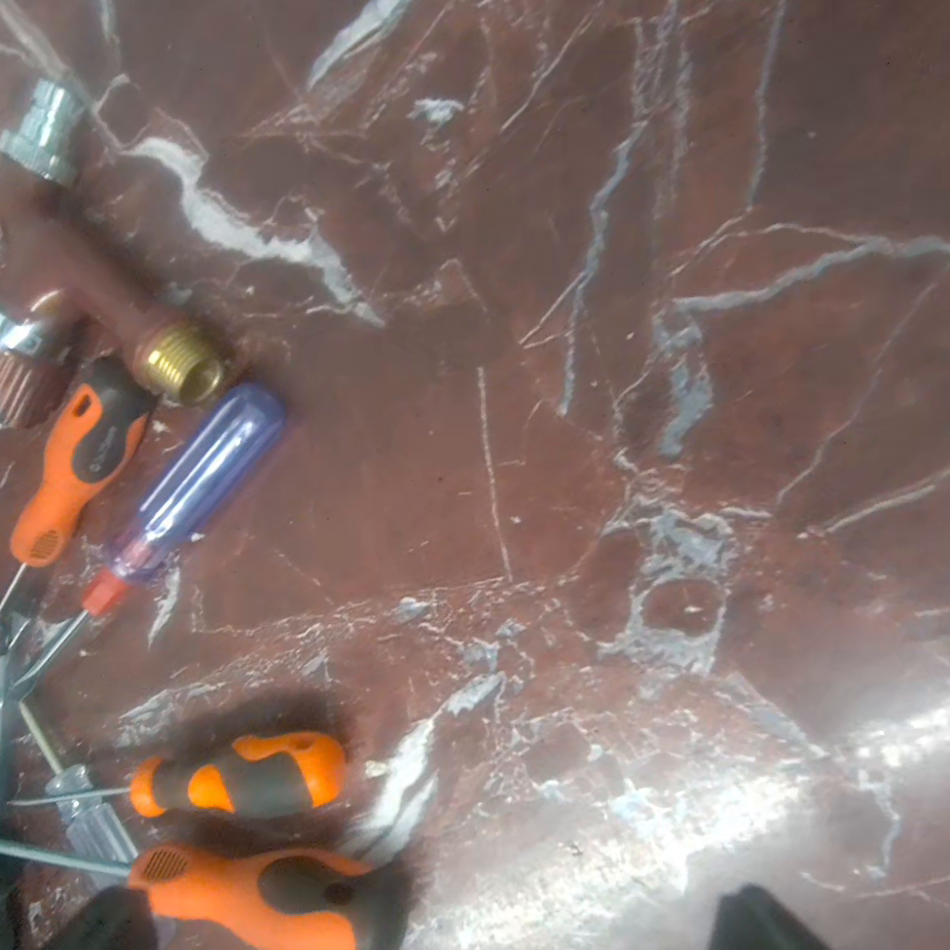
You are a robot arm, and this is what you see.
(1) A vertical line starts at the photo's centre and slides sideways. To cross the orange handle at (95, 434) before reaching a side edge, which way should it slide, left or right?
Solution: left
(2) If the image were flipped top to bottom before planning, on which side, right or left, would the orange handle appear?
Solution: left
